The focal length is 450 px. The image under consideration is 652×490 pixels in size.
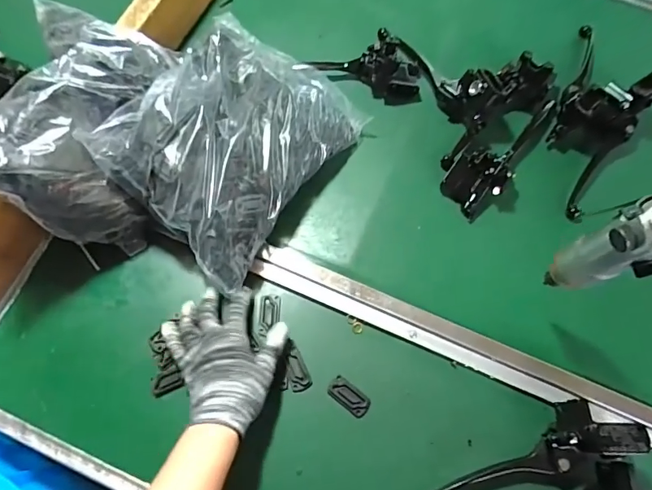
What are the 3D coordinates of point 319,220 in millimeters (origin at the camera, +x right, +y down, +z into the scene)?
(-9, -31, 584)

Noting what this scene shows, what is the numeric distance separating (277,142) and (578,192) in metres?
0.400

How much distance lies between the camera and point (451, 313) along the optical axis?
0.562m

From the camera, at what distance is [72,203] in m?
0.471

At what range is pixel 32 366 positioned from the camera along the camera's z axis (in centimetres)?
50.5

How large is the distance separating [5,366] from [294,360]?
1.065 feet

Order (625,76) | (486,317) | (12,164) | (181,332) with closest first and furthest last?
(12,164), (181,332), (486,317), (625,76)

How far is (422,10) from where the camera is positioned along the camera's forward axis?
696 mm

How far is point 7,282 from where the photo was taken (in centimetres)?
53.0

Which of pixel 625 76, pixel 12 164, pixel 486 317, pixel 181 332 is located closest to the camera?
pixel 12 164

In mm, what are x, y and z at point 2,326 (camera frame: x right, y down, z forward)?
(-371, 94, 520)

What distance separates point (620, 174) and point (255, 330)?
521 millimetres

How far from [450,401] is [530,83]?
441 millimetres

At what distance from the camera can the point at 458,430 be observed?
499 millimetres

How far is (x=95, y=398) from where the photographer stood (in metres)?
0.522

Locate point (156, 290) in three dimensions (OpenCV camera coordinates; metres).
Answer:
(-0.206, 0.055, 0.551)

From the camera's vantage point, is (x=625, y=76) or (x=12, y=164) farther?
(x=625, y=76)

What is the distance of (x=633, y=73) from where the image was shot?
0.715 m

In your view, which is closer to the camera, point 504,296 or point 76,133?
point 76,133

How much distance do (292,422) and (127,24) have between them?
0.522 metres

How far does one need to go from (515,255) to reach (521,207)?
76mm

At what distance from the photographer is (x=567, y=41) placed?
70.9 centimetres
